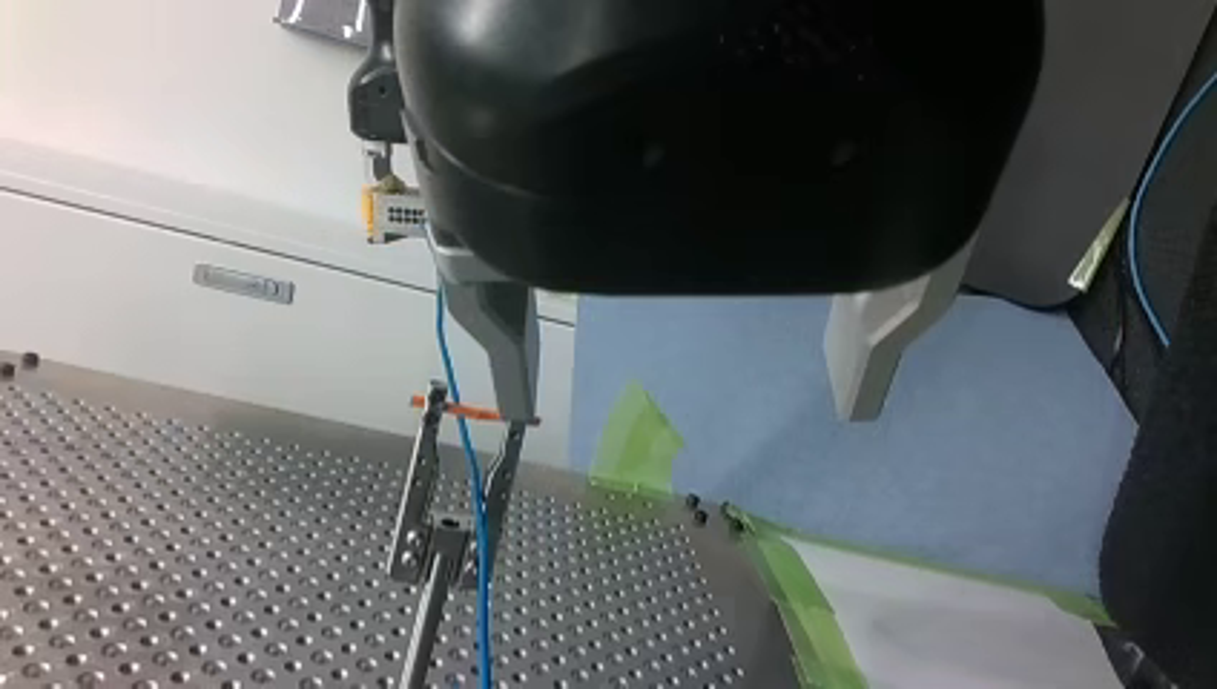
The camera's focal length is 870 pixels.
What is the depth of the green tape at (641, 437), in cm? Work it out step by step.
Actual span ≈ 6.5 cm
Edges: (605, 431), (677, 449)
Span in the image = √((677 − 605)² + (449 − 431)²) = 74 px
Distance from the camera = focal length × actual span / span in the image = 870 × 6.5 / 74 = 76.4 cm
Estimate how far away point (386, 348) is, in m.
1.121
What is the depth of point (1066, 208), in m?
1.115
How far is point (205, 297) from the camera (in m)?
1.082
